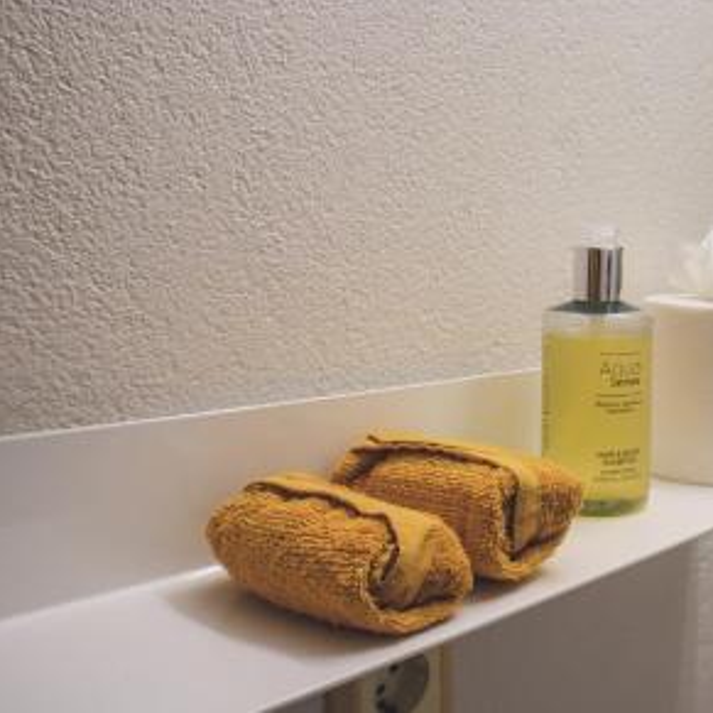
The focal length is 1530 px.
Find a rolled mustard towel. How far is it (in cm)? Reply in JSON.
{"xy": [341, 554], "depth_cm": 70.8}
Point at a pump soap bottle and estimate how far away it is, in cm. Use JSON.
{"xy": [599, 383], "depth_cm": 87.2}
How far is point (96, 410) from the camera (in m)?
0.78
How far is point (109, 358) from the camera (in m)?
0.78
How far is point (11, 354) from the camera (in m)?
0.75
